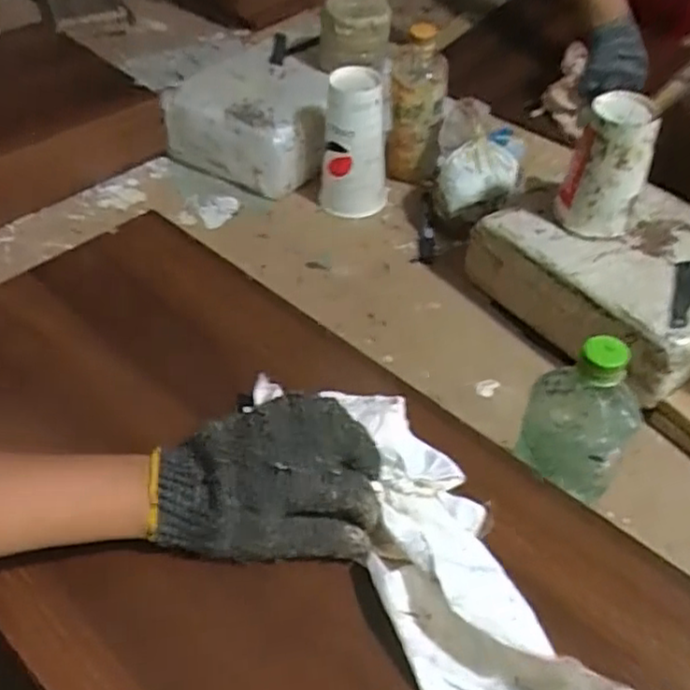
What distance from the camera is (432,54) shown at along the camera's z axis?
0.773m

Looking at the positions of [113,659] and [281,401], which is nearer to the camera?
[113,659]

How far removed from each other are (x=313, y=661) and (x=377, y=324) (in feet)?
1.323

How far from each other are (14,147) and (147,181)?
0.163 metres

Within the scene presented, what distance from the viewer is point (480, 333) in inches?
28.58

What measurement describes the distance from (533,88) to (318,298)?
50.3cm

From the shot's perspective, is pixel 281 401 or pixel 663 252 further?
pixel 663 252

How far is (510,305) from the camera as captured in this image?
739mm

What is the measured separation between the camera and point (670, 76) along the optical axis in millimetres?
1039

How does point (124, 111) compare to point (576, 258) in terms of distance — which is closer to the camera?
point (576, 258)

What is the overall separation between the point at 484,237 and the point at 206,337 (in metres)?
0.312

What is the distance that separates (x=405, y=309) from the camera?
754mm

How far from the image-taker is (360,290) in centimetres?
77.4

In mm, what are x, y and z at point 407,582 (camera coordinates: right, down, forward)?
(37, 141, 413)

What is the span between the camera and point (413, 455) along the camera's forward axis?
19.18 inches

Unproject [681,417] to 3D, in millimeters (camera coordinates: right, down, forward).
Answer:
(314, 68, 646)

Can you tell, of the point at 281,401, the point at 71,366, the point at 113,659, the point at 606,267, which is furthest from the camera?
the point at 606,267

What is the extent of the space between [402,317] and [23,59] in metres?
0.541

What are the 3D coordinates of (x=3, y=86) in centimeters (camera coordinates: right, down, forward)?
(-39.1, -29.6, 79.2)

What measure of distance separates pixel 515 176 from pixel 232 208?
0.337m

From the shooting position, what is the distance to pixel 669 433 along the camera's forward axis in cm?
65.2

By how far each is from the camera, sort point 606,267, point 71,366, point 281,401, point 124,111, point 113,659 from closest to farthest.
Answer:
1. point 113,659
2. point 281,401
3. point 71,366
4. point 606,267
5. point 124,111

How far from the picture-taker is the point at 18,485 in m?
0.379
